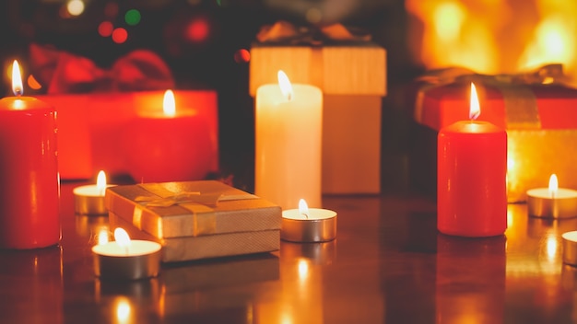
nearer item, the tall white candle at (288,143) vs the red bow in background at (96,76) ... The tall white candle
line length the gift box lid at (191,208) to the red pillar candle at (472,178) ... 8.5 inches
greater longest dimension the red bow in background at (96,76) vs the tall white candle at (288,143) ... The red bow in background
